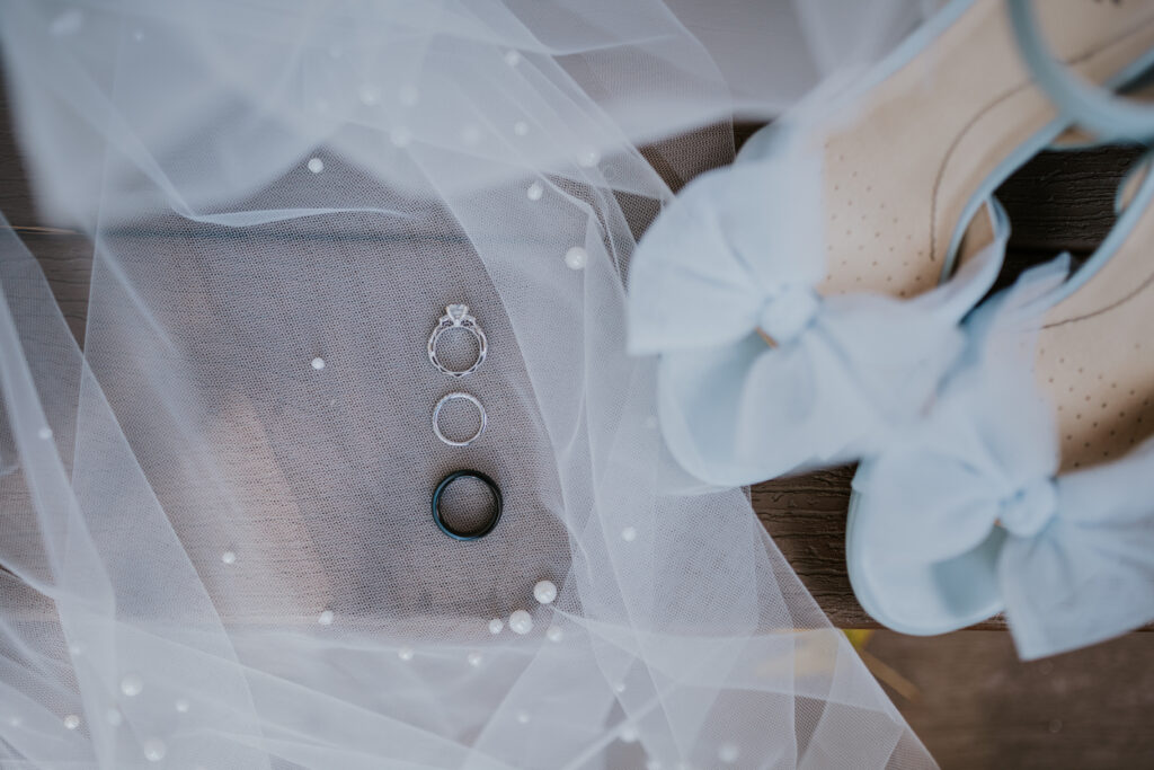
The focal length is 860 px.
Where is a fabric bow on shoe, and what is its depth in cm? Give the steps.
Pixel: (809, 336)
Opposite edges: (632, 259), (930, 395)
Apparent size = √((930 - 632)² + (395 - 259)²) = 328 px
Physical size ≈ 9.6 cm
Depth = focal length · physical size / apparent size = 860 · 9.6 / 328 = 25.2 cm
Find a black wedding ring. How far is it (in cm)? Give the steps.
Pixel: (485, 523)
Opposite edges: (444, 477), (488, 532)
Apparent size = √((488 - 444)² + (532 - 477)²) = 70 px
Physical size ≈ 2.3 cm
Depth = focal length · physical size / apparent size = 860 · 2.3 / 70 = 28.3 cm
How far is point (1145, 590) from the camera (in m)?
0.250
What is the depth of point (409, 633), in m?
0.279
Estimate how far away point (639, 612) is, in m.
0.271
